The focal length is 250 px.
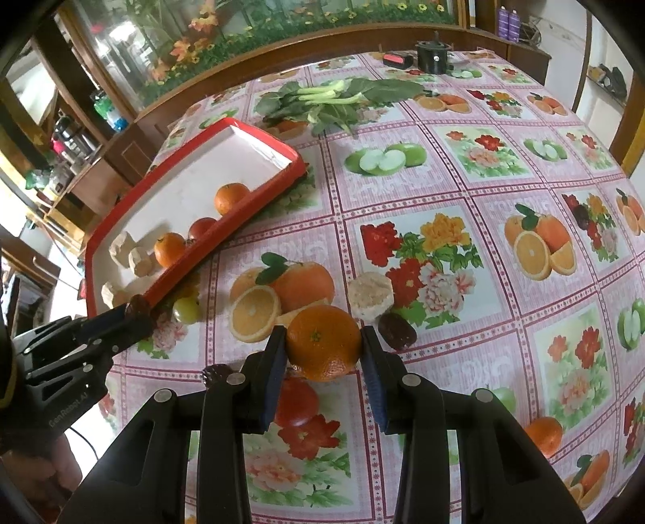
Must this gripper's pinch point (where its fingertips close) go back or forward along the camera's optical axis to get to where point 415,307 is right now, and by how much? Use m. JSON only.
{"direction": "forward", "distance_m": 0.033}

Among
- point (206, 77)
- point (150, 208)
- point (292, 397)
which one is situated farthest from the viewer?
point (206, 77)

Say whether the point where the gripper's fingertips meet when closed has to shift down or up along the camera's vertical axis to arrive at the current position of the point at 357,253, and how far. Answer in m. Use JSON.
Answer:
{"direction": "up", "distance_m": 0.049}

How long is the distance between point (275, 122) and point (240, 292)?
0.844ft

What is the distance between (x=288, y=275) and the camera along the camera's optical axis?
197mm

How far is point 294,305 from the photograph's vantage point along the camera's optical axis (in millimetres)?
185

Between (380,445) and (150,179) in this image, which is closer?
(380,445)

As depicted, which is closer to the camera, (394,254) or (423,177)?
(394,254)

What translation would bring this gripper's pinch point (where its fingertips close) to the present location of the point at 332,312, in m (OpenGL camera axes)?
(0.004, 0.016, 0.018)

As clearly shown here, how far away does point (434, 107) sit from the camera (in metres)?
0.26

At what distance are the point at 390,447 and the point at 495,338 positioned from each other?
0.337 ft

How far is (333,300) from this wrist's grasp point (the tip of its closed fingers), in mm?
53

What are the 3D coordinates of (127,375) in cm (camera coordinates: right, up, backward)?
(-20.1, -11.1, -18.2)

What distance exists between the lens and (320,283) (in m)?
0.19

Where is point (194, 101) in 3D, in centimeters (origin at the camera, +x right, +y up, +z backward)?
(-61.5, 81.4, -88.9)

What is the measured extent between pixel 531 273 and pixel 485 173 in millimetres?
111

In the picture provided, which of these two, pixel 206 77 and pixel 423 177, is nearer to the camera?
pixel 423 177

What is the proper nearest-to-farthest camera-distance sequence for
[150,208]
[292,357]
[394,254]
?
[292,357]
[394,254]
[150,208]

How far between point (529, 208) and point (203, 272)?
12.72 inches

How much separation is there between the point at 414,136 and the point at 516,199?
0.13m

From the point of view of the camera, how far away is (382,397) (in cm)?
7.3

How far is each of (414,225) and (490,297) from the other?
0.277 feet

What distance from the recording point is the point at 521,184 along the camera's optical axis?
18.2cm

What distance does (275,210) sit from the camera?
23.1 cm

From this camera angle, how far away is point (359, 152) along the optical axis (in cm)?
24.1

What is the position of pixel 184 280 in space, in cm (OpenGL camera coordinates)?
(-13.5, -1.1, -22.1)

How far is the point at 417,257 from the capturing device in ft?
0.58
